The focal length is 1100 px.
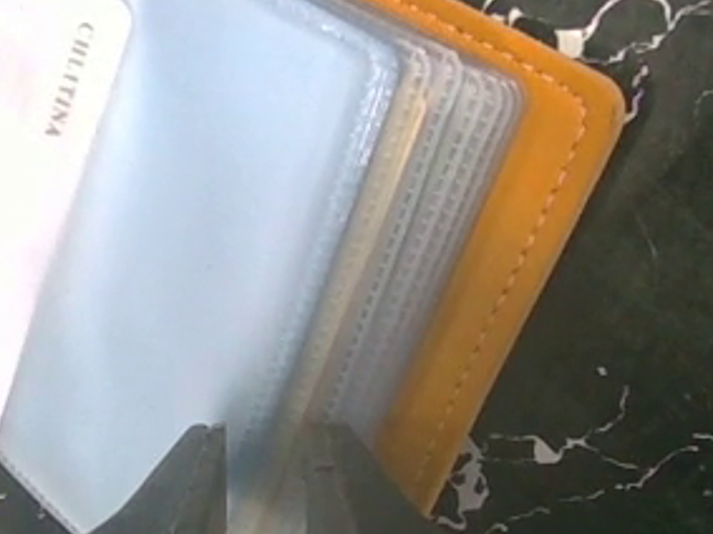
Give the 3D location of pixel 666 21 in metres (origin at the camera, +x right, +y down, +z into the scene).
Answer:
(0.036, -0.029, 0.132)

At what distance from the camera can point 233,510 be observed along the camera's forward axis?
6.02 inches

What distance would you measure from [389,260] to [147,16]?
47 millimetres

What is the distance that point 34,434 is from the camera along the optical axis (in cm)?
17.6

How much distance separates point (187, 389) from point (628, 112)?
69 mm

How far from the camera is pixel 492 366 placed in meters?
0.147

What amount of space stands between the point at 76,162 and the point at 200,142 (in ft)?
0.083

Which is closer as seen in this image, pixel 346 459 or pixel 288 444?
pixel 346 459

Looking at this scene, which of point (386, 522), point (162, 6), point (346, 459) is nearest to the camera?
point (386, 522)

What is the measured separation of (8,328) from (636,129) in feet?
0.330

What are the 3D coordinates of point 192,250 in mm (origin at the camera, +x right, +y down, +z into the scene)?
(-23, -2, 148)

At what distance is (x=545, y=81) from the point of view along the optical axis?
0.135m

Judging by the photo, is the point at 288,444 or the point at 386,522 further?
the point at 288,444

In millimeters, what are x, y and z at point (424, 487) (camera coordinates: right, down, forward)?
(9, 32, 157)

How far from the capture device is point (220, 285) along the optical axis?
0.479 ft

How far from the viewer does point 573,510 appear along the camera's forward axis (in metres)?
0.150

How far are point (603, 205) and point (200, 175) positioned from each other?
52 mm

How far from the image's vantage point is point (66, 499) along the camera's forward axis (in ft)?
0.570

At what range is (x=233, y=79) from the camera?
140 millimetres

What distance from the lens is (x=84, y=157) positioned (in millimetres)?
159

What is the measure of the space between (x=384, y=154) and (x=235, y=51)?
0.024m

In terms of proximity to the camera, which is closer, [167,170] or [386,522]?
[386,522]

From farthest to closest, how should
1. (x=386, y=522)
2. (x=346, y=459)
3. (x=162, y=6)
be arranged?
(x=162, y=6)
(x=346, y=459)
(x=386, y=522)
